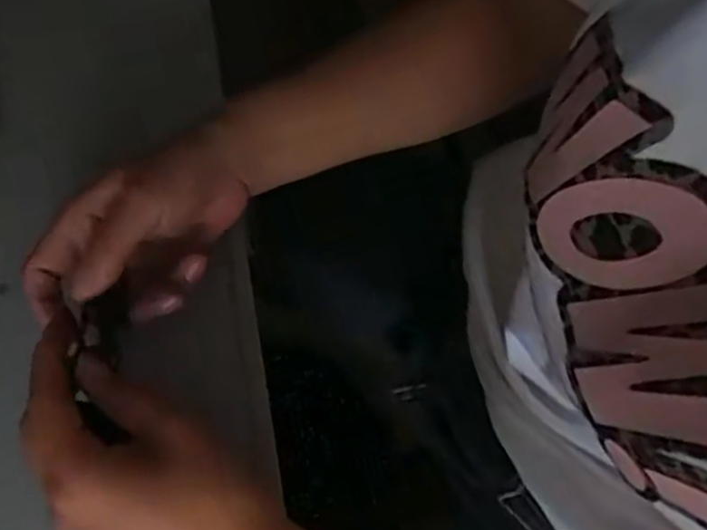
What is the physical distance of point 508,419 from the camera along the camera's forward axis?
0.416 meters

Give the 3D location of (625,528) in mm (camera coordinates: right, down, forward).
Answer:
(128, 126, 378)

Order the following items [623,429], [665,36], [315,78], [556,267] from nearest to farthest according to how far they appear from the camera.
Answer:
[665,36]
[623,429]
[556,267]
[315,78]

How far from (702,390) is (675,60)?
0.101 metres

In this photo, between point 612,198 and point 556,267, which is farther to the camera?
point 556,267

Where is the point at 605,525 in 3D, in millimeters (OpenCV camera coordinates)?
(122, 127, 387)

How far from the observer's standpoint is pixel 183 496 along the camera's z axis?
274 millimetres

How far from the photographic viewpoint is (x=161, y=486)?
0.274m

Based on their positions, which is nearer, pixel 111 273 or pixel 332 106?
pixel 111 273

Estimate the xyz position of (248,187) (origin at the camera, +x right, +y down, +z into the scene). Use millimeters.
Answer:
(-56, -41, 371)

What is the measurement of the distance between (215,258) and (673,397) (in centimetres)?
22.8

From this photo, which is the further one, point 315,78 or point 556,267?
point 315,78

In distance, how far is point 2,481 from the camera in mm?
330

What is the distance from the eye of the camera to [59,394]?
0.291m

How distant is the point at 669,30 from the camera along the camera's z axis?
0.237 meters

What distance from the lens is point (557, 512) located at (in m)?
0.410

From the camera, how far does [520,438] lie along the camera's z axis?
414 mm

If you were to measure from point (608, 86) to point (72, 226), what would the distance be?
238 mm

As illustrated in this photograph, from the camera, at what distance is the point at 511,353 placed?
0.380 metres

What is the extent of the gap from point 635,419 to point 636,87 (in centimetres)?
11.0

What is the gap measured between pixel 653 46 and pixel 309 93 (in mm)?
164

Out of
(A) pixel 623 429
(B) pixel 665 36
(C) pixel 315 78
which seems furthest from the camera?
(C) pixel 315 78

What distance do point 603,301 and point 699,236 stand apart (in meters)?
0.044
